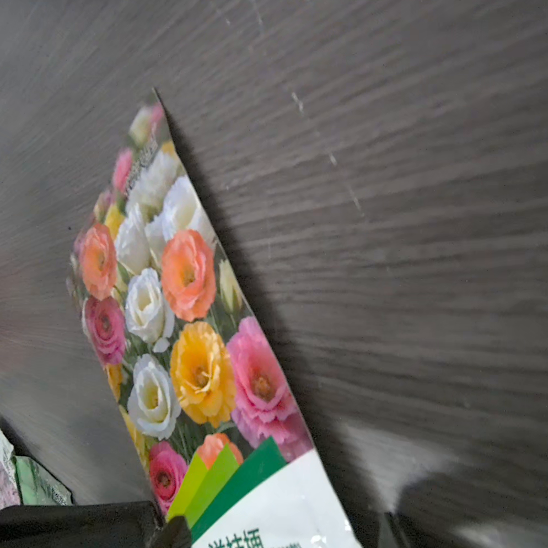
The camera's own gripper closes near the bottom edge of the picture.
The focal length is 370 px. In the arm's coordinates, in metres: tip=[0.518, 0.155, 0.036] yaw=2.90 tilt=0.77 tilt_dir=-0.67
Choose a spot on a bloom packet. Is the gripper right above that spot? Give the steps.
Bloom packet: pixel (211, 417)
Going straight down, the gripper lands at: (319, 514)
Offset right in the image ≈ -0.045 m
Offset up in the image ≈ 0.015 m
Image right, in the arm's axes = (cos(yaw), sin(yaw)) = (cos(2.90), sin(2.90)) = (-0.971, 0.239)
Image up, in the arm's axes = (-sin(yaw), cos(yaw)) = (-0.239, -0.971)
Move = offset right * image right + offset up * image up = -0.045 * (-0.971, 0.239) + 0.015 * (-0.239, -0.971) = (0.040, -0.025) m
New position = tip + move = (0.518, 0.155) + (0.040, -0.025) = (0.558, 0.130) m
Distance to move = sqrt(0.040^2 + (-0.025)^2) = 0.047 m
Lined up (within 0.02 m)? 0.047 >= 0.02, so no
